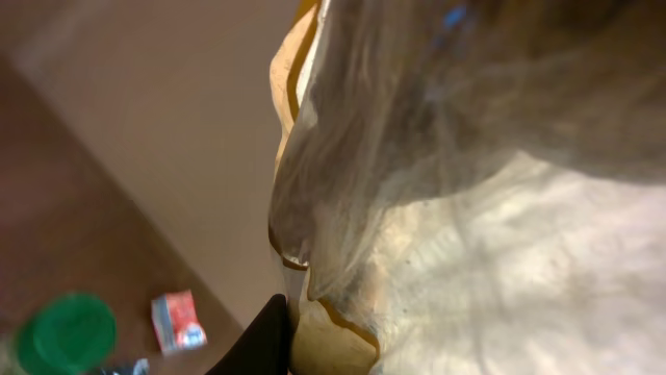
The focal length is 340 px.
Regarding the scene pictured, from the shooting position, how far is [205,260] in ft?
1.84

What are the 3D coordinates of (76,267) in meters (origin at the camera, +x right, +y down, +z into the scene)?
(-0.300, 0.096, 0.396)

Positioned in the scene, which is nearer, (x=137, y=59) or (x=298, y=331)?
(x=298, y=331)

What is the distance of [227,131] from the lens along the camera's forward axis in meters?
0.50

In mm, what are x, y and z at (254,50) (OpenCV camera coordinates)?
(-105, -189, 468)

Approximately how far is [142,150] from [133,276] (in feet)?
0.61

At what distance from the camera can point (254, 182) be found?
521 mm

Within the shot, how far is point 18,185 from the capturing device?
1.269ft

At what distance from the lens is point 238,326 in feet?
1.93

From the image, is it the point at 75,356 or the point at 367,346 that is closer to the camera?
the point at 367,346

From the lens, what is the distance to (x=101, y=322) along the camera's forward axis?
301mm

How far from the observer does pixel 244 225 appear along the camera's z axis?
542 mm

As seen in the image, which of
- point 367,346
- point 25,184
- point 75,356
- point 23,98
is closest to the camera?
point 367,346

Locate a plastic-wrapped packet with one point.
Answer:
(469, 208)

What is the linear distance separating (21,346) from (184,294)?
0.26m

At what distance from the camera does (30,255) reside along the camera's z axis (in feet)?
1.18

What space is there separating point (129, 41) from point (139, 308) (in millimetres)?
367

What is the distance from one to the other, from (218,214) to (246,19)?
290mm
